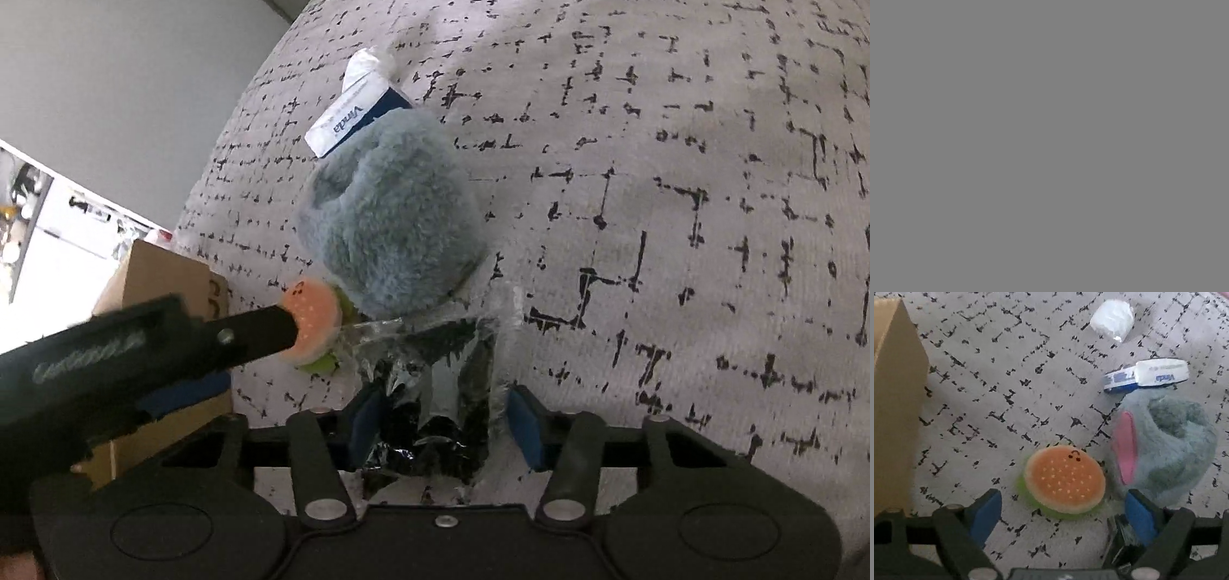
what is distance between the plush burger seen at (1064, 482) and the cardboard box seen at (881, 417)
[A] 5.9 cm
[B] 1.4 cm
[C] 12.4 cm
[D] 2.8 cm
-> [C] 12.4 cm
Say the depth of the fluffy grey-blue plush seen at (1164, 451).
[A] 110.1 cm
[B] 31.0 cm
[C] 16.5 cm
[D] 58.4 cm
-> [C] 16.5 cm
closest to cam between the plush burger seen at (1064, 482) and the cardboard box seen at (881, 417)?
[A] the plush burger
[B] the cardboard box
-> [B] the cardboard box
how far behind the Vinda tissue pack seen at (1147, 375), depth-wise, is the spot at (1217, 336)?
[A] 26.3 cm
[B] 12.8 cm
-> [B] 12.8 cm
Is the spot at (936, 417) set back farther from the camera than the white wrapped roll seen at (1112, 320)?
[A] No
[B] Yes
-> [A] No
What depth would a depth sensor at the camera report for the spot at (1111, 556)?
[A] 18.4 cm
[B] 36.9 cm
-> [A] 18.4 cm
